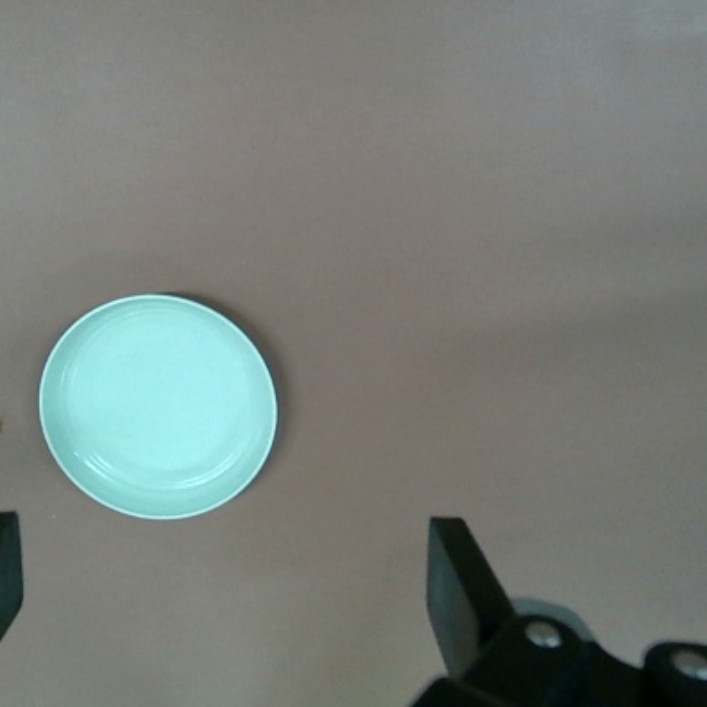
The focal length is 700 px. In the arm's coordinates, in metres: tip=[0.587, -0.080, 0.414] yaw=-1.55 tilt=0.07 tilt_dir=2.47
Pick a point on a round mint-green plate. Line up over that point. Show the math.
Round mint-green plate: at (158, 398)
Where the gripper would land: (281, 267)
Gap right in the image ~ -0.105 m
Gap up in the image ~ -0.112 m
Image right, in the arm's axes = (cos(yaw), sin(yaw)) = (cos(-1.55), sin(-1.55)) = (0.021, -1.000)
Image up, in the arm's axes = (-sin(yaw), cos(yaw)) = (1.000, 0.021)
Move = gap right * image right + gap up * image up = -0.105 * (0.021, -1.000) + (-0.112) * (1.000, 0.021) = (-0.114, 0.103) m
Target = tip + move = (0.587, -0.080) + (-0.114, 0.103) = (0.473, 0.023) m
Distance to move = sqrt((-0.114)**2 + 0.103**2) = 0.154 m
Lined up already (within 0.02 m)? 0.154 >= 0.02, so no
